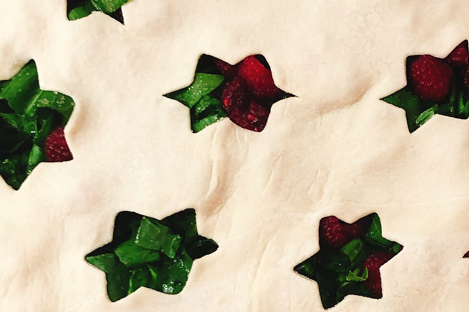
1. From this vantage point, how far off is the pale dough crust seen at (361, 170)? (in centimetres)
36.3
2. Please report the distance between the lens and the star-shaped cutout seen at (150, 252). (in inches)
14.2
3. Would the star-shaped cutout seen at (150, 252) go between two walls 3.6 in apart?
yes
